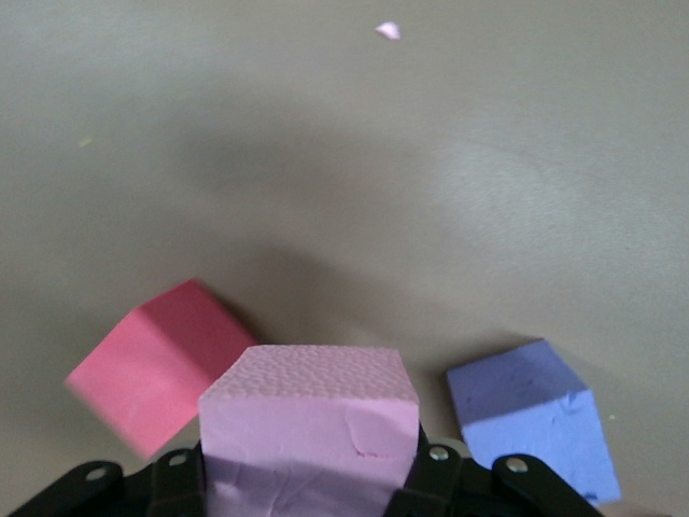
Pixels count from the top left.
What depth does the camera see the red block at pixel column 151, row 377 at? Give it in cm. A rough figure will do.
Depth: 21 cm.
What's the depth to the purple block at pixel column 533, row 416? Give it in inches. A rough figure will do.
Somewhere near 8 in.
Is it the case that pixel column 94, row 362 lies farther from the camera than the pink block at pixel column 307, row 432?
Yep
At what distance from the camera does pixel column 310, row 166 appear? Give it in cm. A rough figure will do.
Estimated at 24 cm.
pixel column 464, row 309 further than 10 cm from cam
Yep
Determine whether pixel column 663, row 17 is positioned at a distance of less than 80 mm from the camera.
Nope
